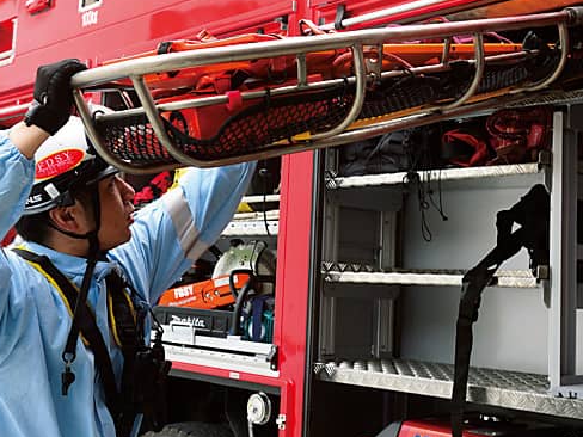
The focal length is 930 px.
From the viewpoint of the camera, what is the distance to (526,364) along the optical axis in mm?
3640

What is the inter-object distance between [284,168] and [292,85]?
118cm

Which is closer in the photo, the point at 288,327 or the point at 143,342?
the point at 143,342

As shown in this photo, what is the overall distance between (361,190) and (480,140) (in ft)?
1.77

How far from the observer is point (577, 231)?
3223 millimetres

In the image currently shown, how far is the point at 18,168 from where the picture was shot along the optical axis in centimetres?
222

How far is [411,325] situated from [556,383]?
1.26 metres

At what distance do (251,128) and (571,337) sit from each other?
1.21 m

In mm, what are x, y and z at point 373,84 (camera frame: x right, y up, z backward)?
(240, 395, -2699)

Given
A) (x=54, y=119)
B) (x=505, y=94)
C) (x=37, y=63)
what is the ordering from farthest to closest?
(x=37, y=63)
(x=505, y=94)
(x=54, y=119)

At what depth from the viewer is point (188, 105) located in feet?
7.41

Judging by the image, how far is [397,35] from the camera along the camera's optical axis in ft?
7.50

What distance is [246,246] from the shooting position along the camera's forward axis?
14.6 feet

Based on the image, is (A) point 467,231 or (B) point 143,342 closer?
(B) point 143,342

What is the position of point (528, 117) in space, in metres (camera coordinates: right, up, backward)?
(0.81, 0.34, -3.11)

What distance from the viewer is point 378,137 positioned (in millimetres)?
3581

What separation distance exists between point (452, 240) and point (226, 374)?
1.09 meters

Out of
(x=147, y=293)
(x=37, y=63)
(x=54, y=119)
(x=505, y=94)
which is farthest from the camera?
(x=37, y=63)

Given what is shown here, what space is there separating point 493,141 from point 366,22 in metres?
0.61

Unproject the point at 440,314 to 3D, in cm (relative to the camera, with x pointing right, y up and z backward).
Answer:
(63, -41, -393)

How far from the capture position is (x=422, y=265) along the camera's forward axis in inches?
158

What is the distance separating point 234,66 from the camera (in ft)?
7.62

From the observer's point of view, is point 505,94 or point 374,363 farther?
point 374,363
